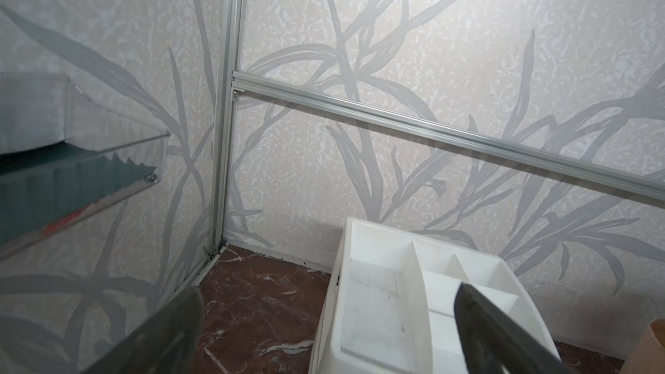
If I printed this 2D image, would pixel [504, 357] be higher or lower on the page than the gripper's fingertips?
lower

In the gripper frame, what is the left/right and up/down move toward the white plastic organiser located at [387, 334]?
right 6.8 centimetres, down 21.0 centimetres

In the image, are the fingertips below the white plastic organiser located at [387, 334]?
no

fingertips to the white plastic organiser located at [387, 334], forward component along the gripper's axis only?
about 10.5 centimetres

